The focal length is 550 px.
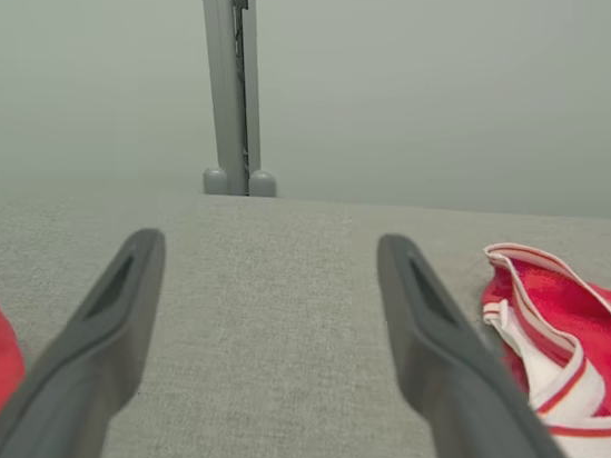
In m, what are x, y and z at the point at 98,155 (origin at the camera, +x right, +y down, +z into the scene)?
(-0.315, -0.114, 0.802)

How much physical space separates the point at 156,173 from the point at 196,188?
6.5 centimetres

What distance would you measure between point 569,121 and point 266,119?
0.381 m

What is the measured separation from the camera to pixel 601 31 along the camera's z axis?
24.11 inches

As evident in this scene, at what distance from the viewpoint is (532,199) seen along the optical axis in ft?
2.416

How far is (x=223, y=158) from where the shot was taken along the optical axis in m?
0.777

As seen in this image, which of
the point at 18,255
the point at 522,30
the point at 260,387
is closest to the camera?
the point at 260,387

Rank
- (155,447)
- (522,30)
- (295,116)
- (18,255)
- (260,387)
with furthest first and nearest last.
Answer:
(295,116), (522,30), (18,255), (260,387), (155,447)

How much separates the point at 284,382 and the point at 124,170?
611mm

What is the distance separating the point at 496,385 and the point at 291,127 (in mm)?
679

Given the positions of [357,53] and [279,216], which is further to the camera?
[357,53]

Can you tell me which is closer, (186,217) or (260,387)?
(260,387)

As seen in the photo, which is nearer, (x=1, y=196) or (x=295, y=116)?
(x=1, y=196)

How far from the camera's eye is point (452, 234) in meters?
0.430

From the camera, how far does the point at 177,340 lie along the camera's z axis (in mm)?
313

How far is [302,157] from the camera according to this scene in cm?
75.5

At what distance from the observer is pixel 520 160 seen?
0.709 meters

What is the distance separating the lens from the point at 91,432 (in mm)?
70

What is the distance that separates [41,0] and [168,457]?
661mm

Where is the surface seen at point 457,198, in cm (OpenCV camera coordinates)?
(20.7, -4.4, 75.2)

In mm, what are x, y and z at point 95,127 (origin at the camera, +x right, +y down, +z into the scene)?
(-311, -151, 777)

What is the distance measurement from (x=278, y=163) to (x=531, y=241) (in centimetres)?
41.5

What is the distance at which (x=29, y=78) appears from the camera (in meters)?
0.750
